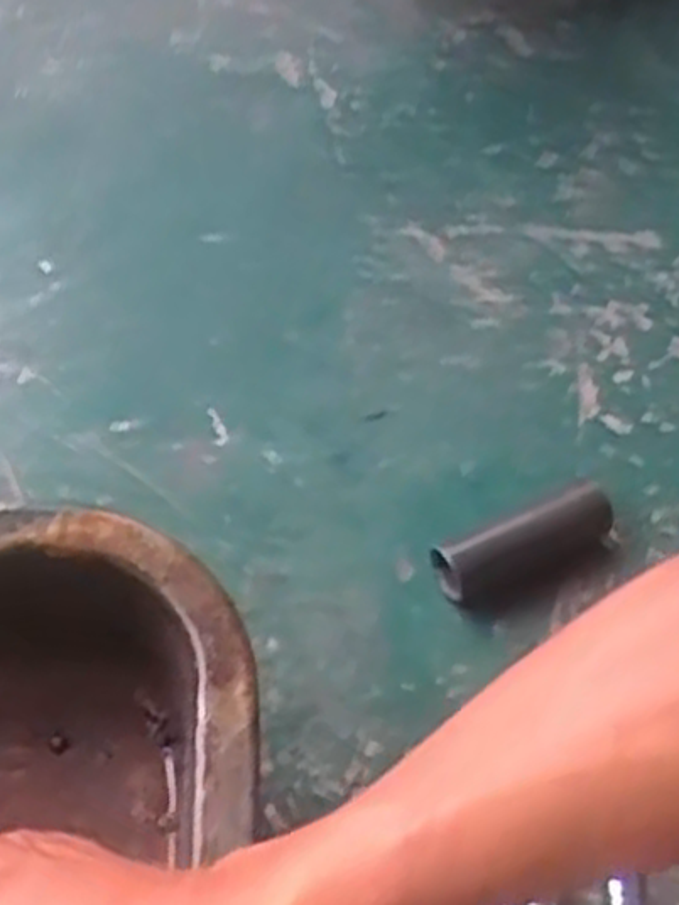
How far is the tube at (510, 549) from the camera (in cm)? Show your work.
Endpoints: (441, 591), (614, 515)
Actual span ≈ 8.5 cm
Span in the image = √((614 - 441)² + (591 - 515)²) = 189 px
Focal length ≈ 1260 px
Distance = focal length × actual span / span in the image = 1260 × 8.5 / 189 = 56.7 cm
